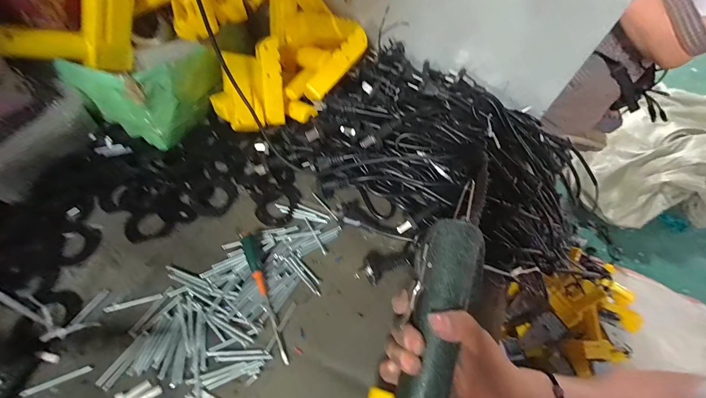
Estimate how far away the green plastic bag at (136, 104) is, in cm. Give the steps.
Opposite edges: (60, 79), (218, 62)
True span across the line of sight ≈ 23.1 cm
Apparent span = √((218 - 60)² + (79 - 62)²) = 159 px
Focal length ≈ 310 px
Depth = focal length × true span / apparent span = 310 × 23.1 / 159 = 45.0 cm
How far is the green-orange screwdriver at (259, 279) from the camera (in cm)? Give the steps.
Opposite edges: (245, 233), (289, 364)
True span across the line of sight ≈ 15.6 cm
Apparent span = √((289 - 245)² + (364 - 233)²) = 138 px
Depth = focal length × true span / apparent span = 310 × 15.6 / 138 = 35.0 cm
